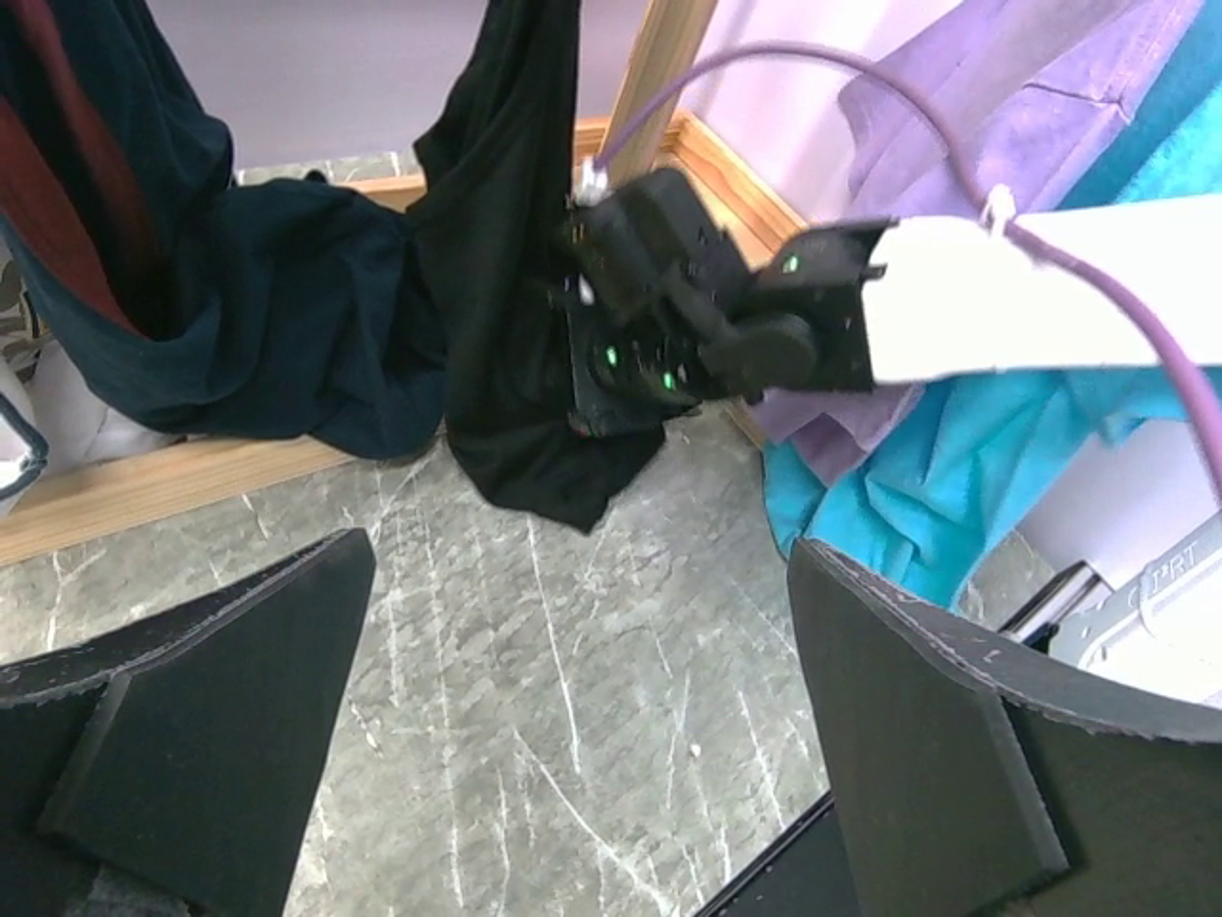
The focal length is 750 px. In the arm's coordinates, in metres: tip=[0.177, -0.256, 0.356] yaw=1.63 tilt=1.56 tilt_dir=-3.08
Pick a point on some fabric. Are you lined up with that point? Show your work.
Fabric: at (1037, 81)
Where the gripper would land if it went straight down: (389, 867)
Gap right in the image ~ 0.185 m
Gap up in the image ~ 0.255 m
Image right, in the arm's axes = (cos(yaw), sin(yaw)) = (cos(1.63), sin(1.63)) = (-0.059, 0.998)
Image up, in the arm's axes = (-sin(yaw), cos(yaw)) = (-0.998, -0.059)
Move = gap right * image right + gap up * image up = 0.185 * (-0.059, 0.998) + 0.255 * (-0.998, -0.059) = (-0.265, 0.170) m
New position = tip + move = (0.177, -0.256) + (-0.265, 0.170) = (-0.088, -0.086) m
Distance to move = sqrt((-0.265)**2 + 0.170**2) = 0.315 m
Lined up (within 0.02 m)? 0.315 >= 0.02, so no
